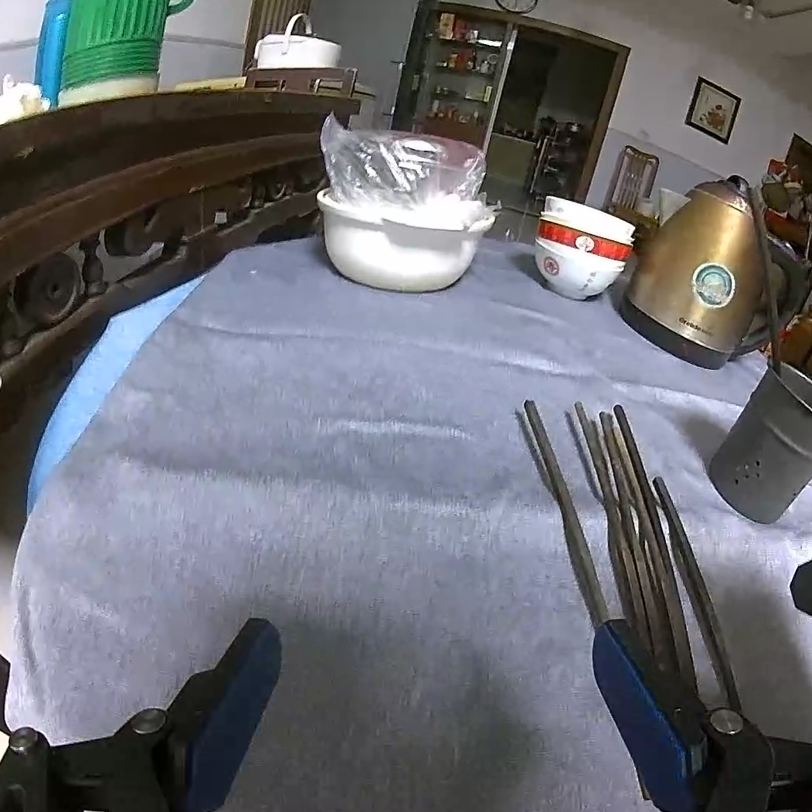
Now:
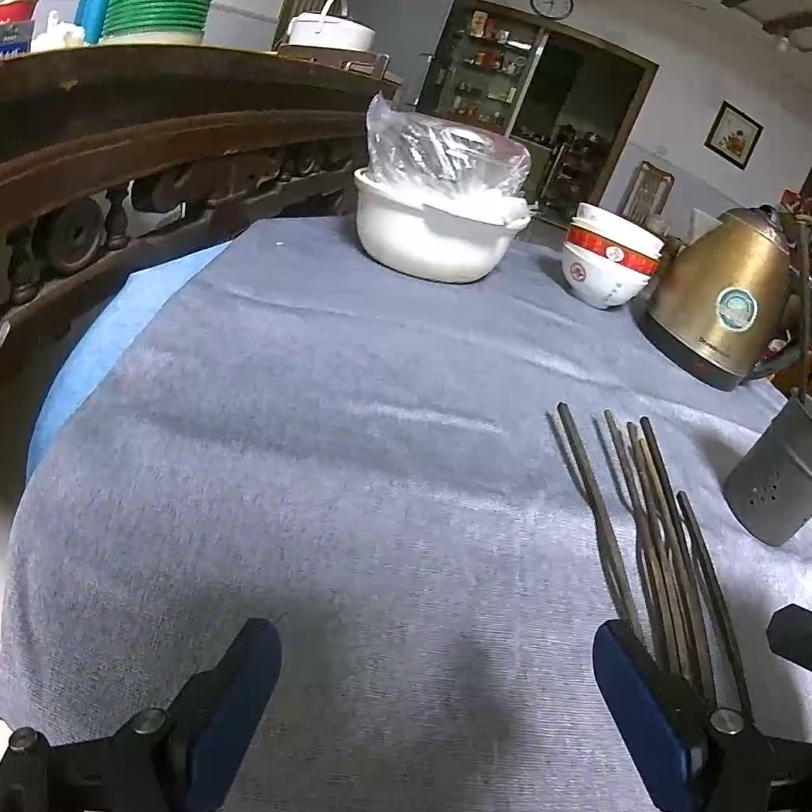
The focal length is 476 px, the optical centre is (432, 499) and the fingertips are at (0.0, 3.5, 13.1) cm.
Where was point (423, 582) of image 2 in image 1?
[386, 590]
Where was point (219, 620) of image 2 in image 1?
[196, 637]
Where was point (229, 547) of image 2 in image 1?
[204, 570]
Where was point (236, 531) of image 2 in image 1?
[209, 555]
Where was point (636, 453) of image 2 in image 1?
[608, 442]
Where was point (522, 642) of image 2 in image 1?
[487, 642]
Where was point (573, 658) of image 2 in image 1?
[539, 655]
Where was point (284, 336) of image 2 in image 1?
[256, 364]
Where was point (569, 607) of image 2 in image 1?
[535, 604]
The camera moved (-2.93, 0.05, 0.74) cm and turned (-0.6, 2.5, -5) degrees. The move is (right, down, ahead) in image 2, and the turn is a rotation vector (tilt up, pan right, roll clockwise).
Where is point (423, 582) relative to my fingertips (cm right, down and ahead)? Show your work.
Match in image 1: (386, 590)
Lens distortion: small
With the camera's turn undone = (386, 590) rotated by (0.6, -2.5, 5) degrees = (357, 580)
Parallax in x = 357 - 423 = -66 px
Pixels from centre = 357 - 432 = -75 px
Depth = (focal length × move right - pixels from centre × move ahead) / parallax = (476 × (-2.93) - (-75) × 0.74) / (-66) = (-1394.68 - (-55.5)) / (-66) = -1339.18 / (-66) = 20.3 cm
Right of the camera = (x - centre x) × depth / focal length = (423 - 432) × 20.3 / 476 = -0.4 cm
Down from the camera = (y - centre y) × depth / focal length = (582 - 499) × 20.3 / 476 = 3.5 cm
From the fingertips = (right, down, depth) - fingertips = (-0.4, 3.5, 20.3) - (0.0, 3.5, 13.1) = (-0.4, 0.0, 7.2) cm
If I closed now, would that point be between the fingertips? no
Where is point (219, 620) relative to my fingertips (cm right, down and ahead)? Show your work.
Match in image 1: (196, 637)
Lens distortion: too large to triangulate
Estimated depth ≈ 15.8 cm
Right of the camera ≈ -7.8 cm
Down from the camera ≈ 4.5 cm
From the fingertips = (right, down, depth) - fingertips = (-7.8, 4.5, 15.8) - (0.0, 3.5, 13.1) = (-7.8, 1.0, 2.7) cm
If I closed now, would that point be between the fingertips? no
